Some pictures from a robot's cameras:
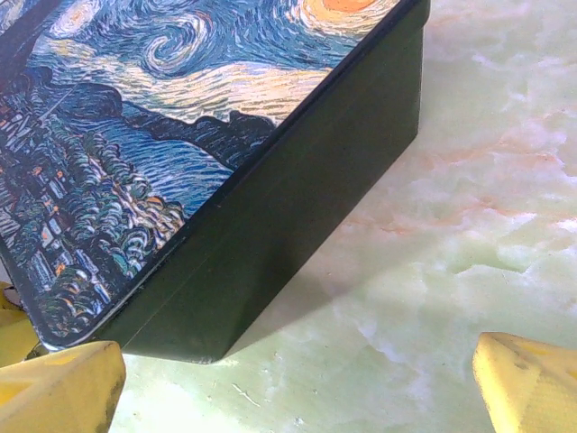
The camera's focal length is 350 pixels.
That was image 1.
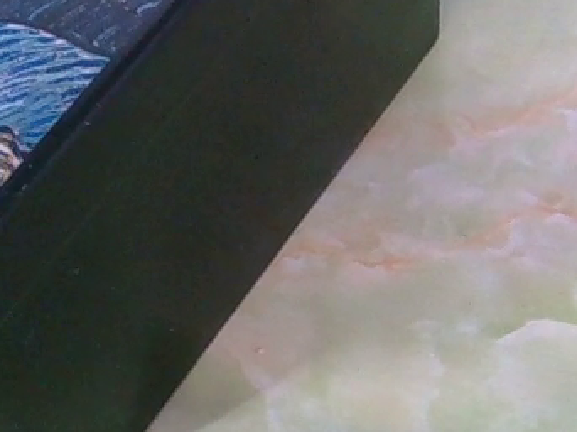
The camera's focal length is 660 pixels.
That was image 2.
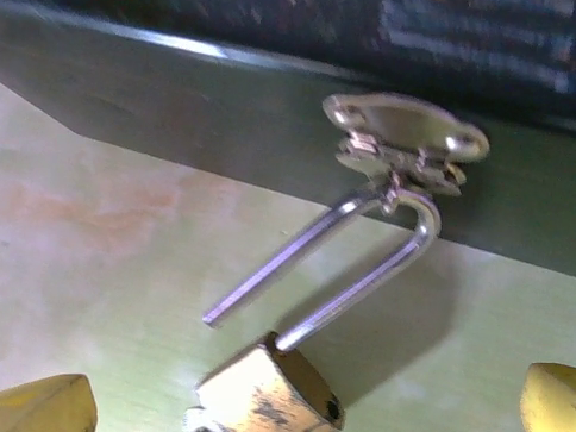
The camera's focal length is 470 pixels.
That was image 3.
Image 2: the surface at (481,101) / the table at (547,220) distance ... 0.041m.
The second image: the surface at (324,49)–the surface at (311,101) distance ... 0.012m.
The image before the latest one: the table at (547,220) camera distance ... 0.168m.
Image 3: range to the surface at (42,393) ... 0.083m.
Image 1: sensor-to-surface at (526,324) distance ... 0.141m.
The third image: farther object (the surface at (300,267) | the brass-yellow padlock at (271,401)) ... The surface at (300,267).
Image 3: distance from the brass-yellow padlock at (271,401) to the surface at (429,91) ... 0.083m.
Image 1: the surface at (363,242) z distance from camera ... 0.176m.
